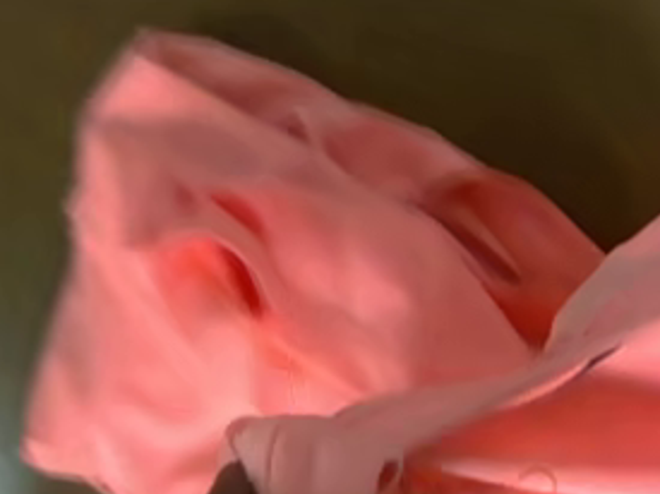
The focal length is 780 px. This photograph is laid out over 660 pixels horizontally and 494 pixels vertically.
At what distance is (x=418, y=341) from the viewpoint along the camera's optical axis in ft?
0.700

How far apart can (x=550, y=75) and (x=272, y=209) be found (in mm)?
107

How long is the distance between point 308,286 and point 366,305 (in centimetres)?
1.7

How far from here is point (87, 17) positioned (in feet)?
1.072

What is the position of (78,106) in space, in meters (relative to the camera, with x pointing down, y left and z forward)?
(-0.061, 0.109, 0.329)

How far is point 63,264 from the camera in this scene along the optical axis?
0.332 meters

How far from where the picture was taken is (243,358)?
0.228m

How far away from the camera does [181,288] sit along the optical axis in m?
0.232

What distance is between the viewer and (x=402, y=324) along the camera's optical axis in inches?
8.45

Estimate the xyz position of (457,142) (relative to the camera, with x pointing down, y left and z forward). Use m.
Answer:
(-0.036, -0.044, 0.272)

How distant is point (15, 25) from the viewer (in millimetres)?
341

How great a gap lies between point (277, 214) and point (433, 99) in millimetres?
84

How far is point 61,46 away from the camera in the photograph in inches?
13.06

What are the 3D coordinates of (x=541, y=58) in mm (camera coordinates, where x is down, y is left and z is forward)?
(-63, -70, 261)

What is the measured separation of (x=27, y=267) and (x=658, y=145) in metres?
0.258

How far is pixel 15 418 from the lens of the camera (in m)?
0.344

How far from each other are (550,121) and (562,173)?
1.8 cm
